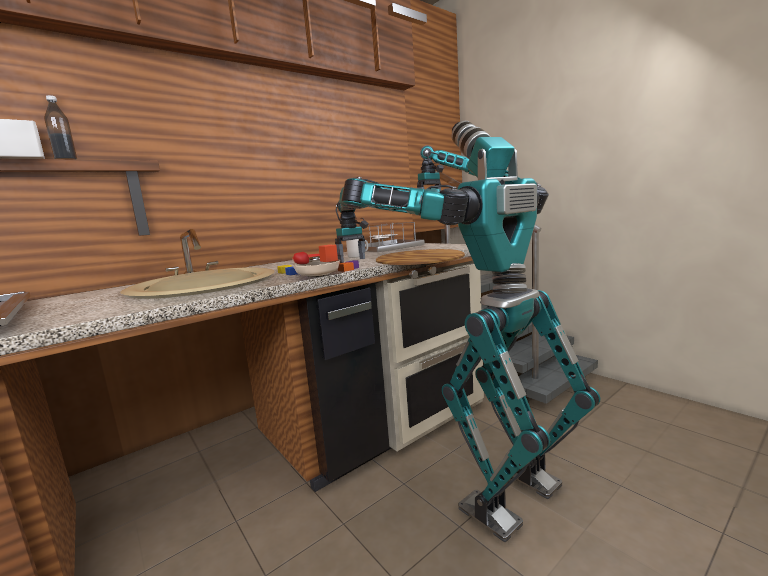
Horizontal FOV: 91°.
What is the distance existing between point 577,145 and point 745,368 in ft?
4.68

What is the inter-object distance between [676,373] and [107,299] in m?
2.68

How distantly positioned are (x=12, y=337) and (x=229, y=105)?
4.277ft

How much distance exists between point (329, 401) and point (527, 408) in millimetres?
745

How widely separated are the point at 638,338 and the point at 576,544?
4.448 feet

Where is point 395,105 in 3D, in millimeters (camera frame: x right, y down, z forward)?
(72, -1136, 2349)

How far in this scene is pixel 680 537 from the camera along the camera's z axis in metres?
1.24

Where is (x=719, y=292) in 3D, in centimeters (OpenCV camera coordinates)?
(163.9, 2.2, 184.3)

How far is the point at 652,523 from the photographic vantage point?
129.5 centimetres

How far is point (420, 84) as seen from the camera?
2.56m

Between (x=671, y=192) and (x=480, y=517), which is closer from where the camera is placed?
(x=480, y=517)

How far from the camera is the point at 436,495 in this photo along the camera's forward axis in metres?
1.50

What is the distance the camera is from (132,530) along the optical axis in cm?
144.8

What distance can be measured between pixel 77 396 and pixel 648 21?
330.9 centimetres

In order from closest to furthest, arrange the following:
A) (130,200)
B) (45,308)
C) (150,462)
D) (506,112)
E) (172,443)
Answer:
(45,308) → (130,200) → (150,462) → (172,443) → (506,112)

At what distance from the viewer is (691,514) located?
51.90 inches

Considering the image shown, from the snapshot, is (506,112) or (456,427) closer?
(456,427)

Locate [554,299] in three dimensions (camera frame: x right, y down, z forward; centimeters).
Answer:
(113.7, 7.7, 251.6)

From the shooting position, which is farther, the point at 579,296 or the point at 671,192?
the point at 579,296

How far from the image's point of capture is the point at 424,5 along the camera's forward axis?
250.5 centimetres

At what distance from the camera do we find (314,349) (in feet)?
4.67

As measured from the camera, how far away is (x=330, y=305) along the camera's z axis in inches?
56.25

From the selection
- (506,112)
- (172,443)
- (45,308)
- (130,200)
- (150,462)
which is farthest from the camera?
(506,112)
